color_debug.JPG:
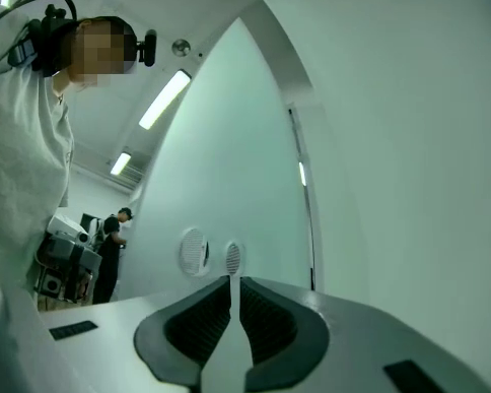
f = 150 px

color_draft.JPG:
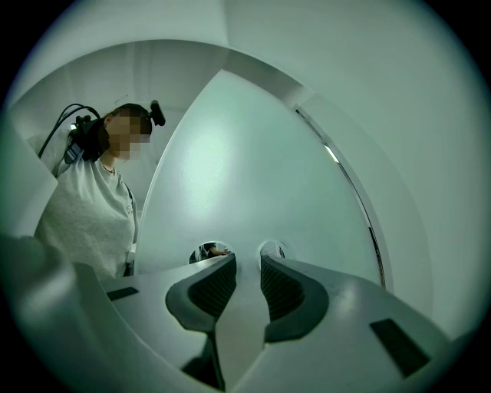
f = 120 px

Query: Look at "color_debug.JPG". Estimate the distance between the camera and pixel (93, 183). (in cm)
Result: 328
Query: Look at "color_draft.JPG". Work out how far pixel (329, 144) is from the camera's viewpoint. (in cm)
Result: 65
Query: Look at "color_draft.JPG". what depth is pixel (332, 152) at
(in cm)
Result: 64
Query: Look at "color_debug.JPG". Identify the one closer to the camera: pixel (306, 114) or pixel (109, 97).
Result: pixel (306, 114)
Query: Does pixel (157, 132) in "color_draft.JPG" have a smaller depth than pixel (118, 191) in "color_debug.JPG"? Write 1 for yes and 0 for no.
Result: 1
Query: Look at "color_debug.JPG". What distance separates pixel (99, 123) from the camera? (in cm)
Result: 243
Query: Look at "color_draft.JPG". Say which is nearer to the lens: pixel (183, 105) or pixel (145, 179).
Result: pixel (183, 105)
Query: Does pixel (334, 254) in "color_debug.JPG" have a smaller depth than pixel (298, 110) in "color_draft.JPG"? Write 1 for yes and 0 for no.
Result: 1
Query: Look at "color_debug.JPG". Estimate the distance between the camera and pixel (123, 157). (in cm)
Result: 251
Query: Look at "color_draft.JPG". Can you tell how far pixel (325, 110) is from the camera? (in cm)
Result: 65
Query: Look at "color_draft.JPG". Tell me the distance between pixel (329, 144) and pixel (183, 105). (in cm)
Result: 230
